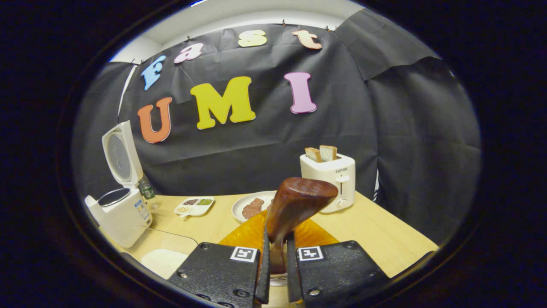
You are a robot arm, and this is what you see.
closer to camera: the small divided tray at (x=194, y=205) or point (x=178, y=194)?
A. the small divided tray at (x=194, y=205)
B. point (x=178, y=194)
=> A
